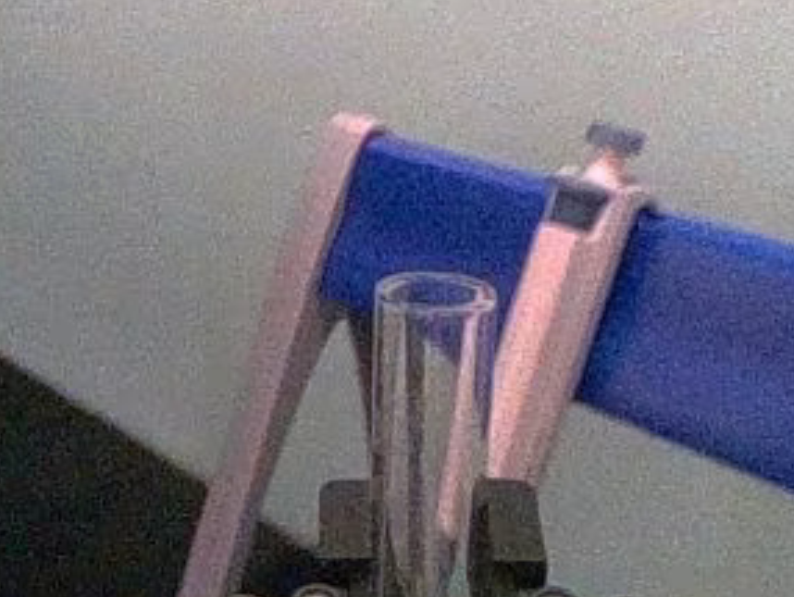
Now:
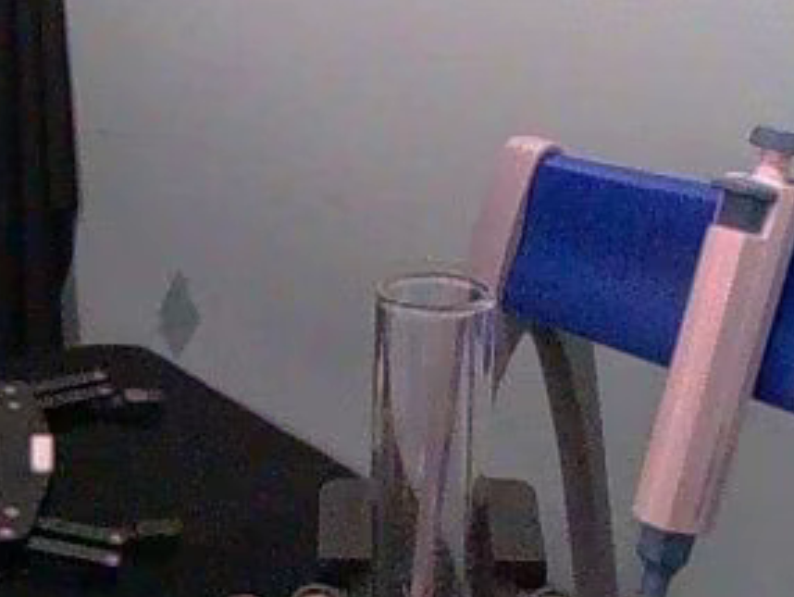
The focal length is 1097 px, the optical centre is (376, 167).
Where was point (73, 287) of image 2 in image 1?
out of view
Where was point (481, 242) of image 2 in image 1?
[301, 221]
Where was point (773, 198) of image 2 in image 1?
[606, 199]
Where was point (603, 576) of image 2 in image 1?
hidden
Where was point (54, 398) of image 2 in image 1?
out of view
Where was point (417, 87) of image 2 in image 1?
[238, 53]
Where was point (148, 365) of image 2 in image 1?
out of view
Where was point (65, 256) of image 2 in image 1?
out of view
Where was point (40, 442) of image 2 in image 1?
out of view
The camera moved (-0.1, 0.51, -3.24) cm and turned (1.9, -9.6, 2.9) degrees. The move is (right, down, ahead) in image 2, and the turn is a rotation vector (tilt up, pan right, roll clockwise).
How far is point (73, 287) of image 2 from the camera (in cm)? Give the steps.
Match in image 1: out of view, so can't triangulate
Depth by eye ~ 111.2 cm
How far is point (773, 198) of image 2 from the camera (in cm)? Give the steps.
Match in image 1: (606, 199)
Lens distortion: small
Without the rotation = (606, 199) rotated by (-1.9, 9.6, -2.9) degrees = (810, 221)
Disparity in x = 810 - 773 = 37 px
Pixels from centre = 810 - 376 = 434 px
Depth = (focal length * move right - pixels from centre * move ahead) / disparity = (1097 * (-0.1) - 434 * (-3.24)) / 37 = (-109.7 - (-1406.16)) / 37 = 1296.46 / 37 = 35.0 cm
